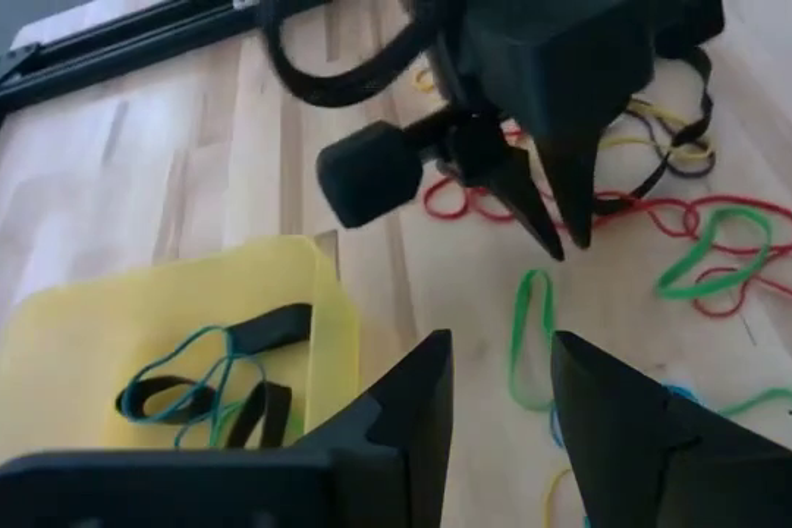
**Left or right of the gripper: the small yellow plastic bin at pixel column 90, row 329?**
Left.

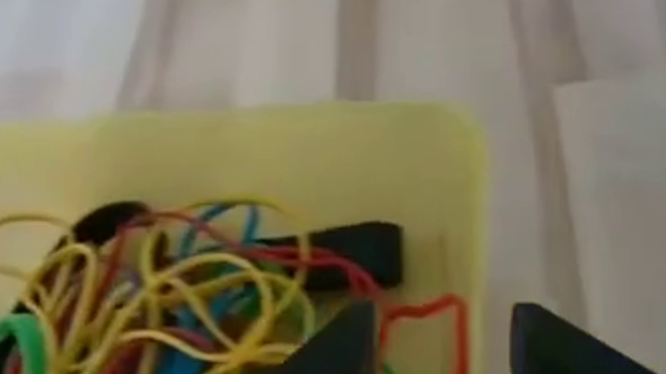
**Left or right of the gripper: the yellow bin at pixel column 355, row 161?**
Left.

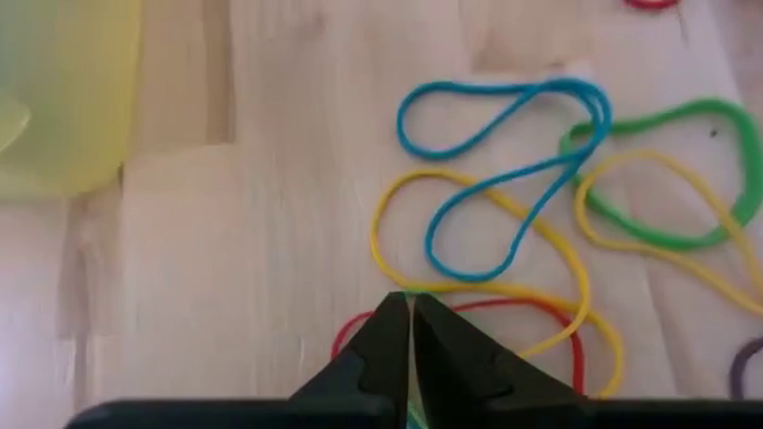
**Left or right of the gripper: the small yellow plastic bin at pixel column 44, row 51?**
Left.

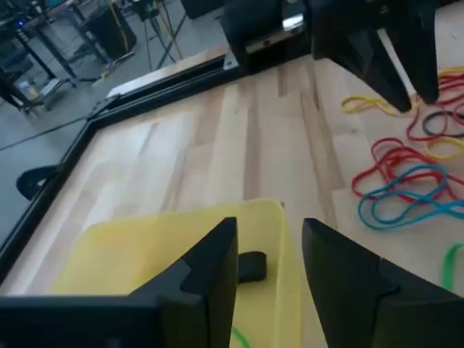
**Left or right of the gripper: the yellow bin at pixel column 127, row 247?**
Left.

